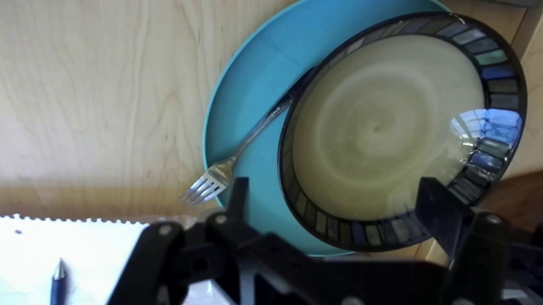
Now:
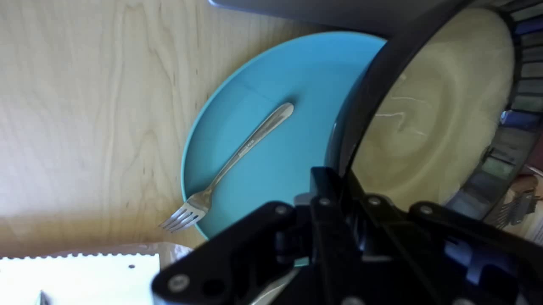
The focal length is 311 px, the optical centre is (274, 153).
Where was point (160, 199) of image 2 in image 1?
[181, 169]
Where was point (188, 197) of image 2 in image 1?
[209, 167]
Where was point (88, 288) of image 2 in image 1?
[106, 259]
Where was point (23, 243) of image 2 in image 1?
[47, 208]
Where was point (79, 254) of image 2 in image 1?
[98, 219]
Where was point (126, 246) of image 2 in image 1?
[146, 217]
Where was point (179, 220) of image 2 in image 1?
[199, 192]
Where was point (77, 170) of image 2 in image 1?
[101, 132]
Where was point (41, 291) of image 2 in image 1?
[61, 259]
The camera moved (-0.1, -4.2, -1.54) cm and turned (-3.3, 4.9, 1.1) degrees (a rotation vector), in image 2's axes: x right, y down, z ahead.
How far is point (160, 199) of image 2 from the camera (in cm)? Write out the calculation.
Same point in image 1: (181, 169)
Lens distortion: small
Without the rotation = (181, 169) rotated by (3.3, -4.9, -1.1) degrees = (152, 153)
Disparity in y = 153 - 199 = -46 px
Pixels from centre = 153 - 153 = 0 px
Depth = (focal length * move down - pixels from centre * move ahead) / disparity = (311 * (-4.2) - 0 * (-1.54)) / (-46) = (-1306.2 - 0) / (-46) = -1306.2 / (-46) = 28.4 cm
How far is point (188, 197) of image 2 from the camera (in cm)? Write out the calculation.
Same point in image 1: (209, 167)
Lens distortion: small
Without the rotation = (209, 167) rotated by (3.3, -4.9, -1.1) degrees = (181, 151)
Disparity in y = 151 - 197 = -46 px
Pixels from centre = 151 - 153 = -2 px
Depth = (focal length * move down - pixels from centre * move ahead) / disparity = (311 * (-4.2) - (-2) * (-1.54)) / (-46) = (-1306.2 - 3.08) / (-46) = -1309.28 / (-46) = 28.5 cm
